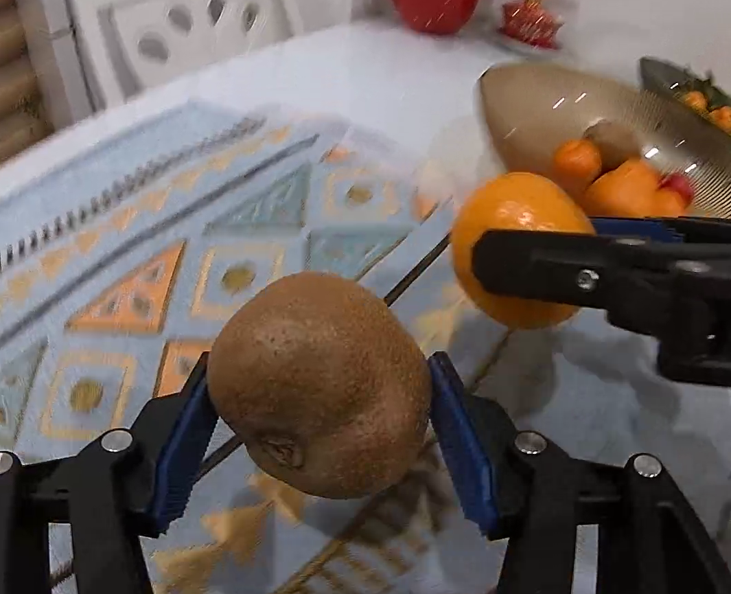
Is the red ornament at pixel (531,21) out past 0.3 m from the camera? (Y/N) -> Y
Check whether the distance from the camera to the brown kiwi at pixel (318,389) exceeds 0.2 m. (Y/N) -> N
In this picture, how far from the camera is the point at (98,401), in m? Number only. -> 0.166
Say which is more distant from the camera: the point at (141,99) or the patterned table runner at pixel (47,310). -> point at (141,99)
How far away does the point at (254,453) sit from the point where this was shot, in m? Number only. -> 0.102
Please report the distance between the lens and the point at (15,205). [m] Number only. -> 0.259
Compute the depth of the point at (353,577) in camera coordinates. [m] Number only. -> 0.136
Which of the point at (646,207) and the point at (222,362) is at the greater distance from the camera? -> point at (646,207)
